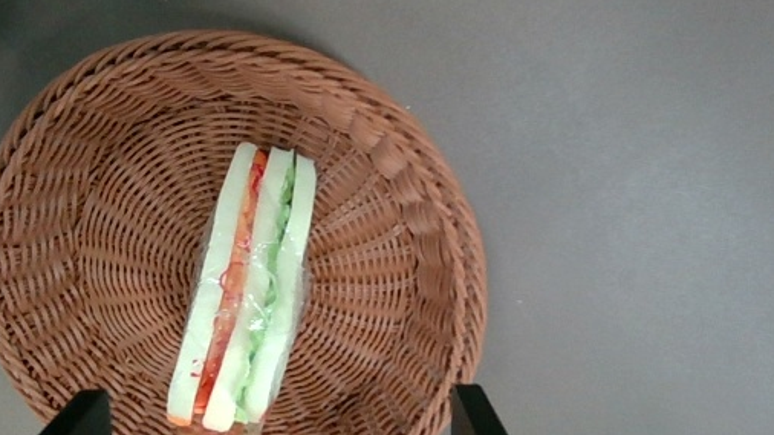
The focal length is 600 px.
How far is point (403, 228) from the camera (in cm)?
35.5
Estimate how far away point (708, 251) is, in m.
0.358
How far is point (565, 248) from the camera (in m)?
0.364
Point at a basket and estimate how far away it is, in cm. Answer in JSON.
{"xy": [80, 241], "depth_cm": 37.6}
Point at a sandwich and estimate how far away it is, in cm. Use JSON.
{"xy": [243, 290], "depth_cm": 29.3}
